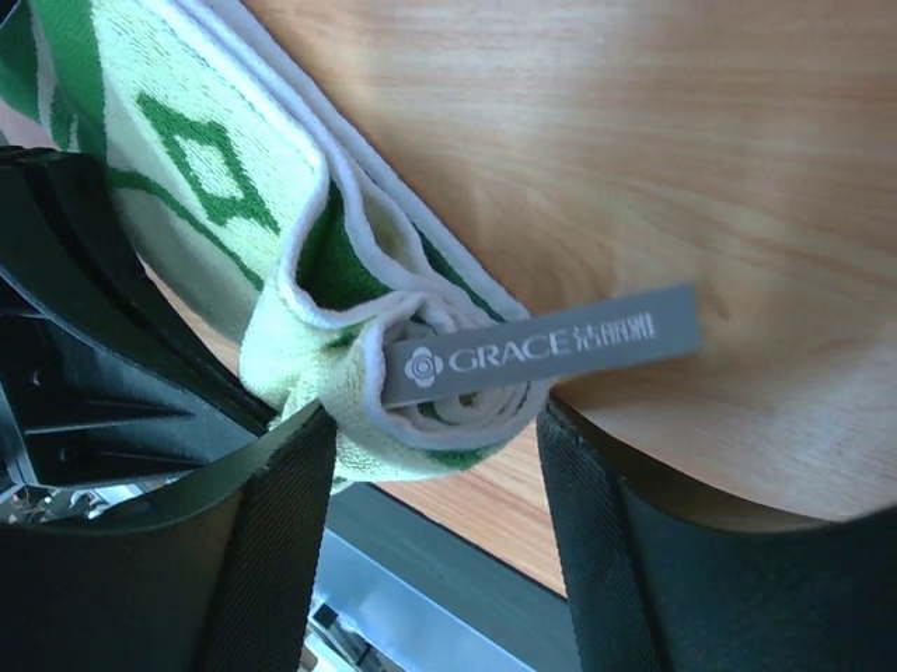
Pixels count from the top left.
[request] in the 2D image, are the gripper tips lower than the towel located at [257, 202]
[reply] Yes.
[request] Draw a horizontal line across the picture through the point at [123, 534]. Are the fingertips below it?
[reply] No.
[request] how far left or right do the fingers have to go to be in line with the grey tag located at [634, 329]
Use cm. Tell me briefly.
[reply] Just about 3.6 cm right.
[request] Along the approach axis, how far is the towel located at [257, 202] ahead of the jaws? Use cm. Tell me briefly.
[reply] 3.5 cm from the fingertips.
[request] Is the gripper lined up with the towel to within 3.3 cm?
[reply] no
